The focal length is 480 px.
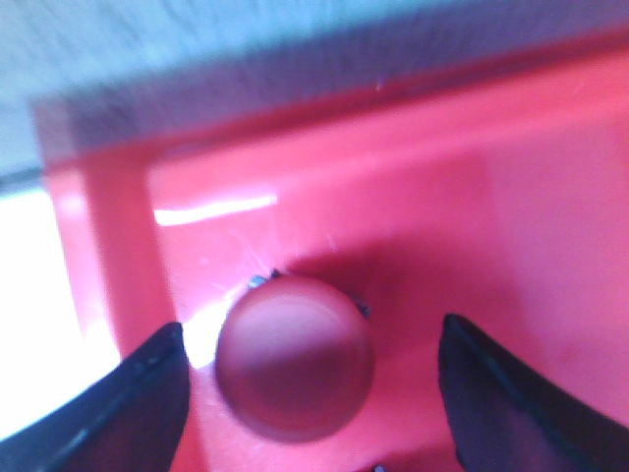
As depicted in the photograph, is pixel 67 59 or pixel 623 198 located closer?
pixel 67 59

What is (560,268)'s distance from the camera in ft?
0.62

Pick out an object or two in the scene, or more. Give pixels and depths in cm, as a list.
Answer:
- red button [296,355]: 11.6 cm
- red tray [442,197]: 19.2 cm

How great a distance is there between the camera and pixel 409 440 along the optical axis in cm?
18.8

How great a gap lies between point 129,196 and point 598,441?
162mm

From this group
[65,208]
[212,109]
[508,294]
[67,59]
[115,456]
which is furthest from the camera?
[508,294]

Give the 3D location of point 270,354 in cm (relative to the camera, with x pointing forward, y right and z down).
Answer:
(11.6, -1.0, 3.1)

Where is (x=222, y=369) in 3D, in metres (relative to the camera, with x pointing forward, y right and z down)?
(0.118, -0.022, 0.035)

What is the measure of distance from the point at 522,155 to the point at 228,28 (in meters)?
0.14

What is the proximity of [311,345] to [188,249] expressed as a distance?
95 mm

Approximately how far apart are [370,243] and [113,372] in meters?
0.12

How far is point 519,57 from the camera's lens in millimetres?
159

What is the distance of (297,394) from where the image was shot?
11.5cm

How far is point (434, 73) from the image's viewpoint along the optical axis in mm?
155

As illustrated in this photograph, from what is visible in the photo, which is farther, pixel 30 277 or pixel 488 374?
pixel 30 277

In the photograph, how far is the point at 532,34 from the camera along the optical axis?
0.434 ft

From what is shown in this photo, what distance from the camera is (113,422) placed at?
0.07 metres

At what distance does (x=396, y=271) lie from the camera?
19.1cm
